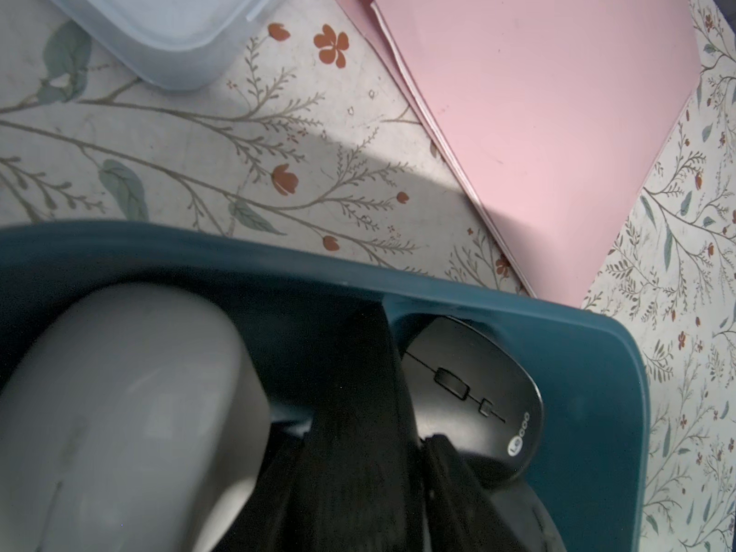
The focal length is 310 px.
Input: Find the depth of the pink folder located at <543, 120>.
Output: 18.7 centimeters
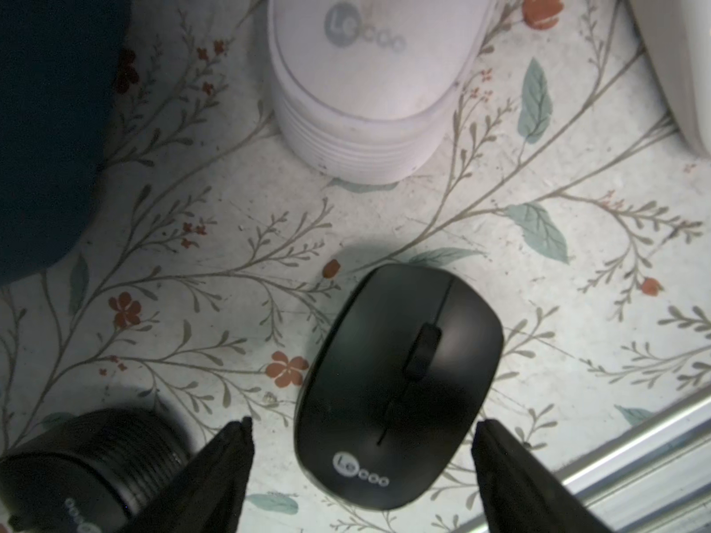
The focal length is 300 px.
Input: Find the depth of the ribbed white mouse located at <372, 69>.
Output: 7.3 centimeters
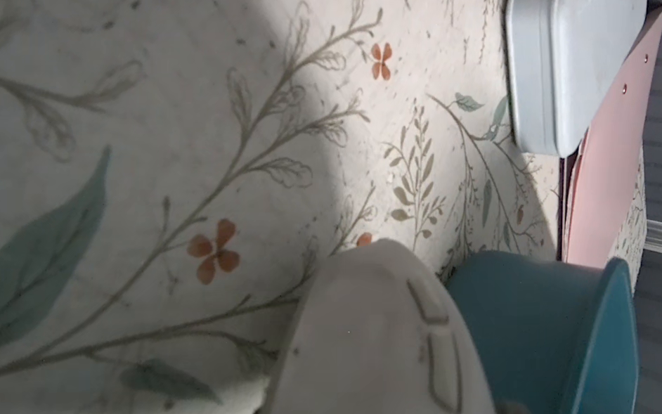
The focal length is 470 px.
Input: Find the depth of the teal storage box located at <569, 360>.
Output: 15.6 centimeters
